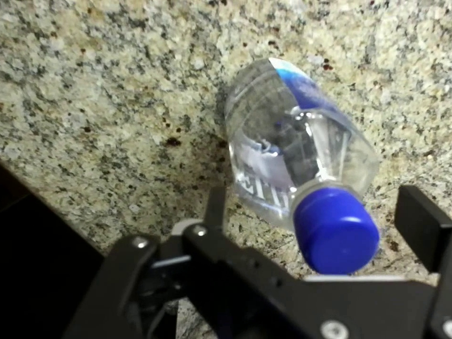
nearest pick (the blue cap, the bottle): The blue cap.
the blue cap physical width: 26 mm.
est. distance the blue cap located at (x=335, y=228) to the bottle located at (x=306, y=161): 40 mm.
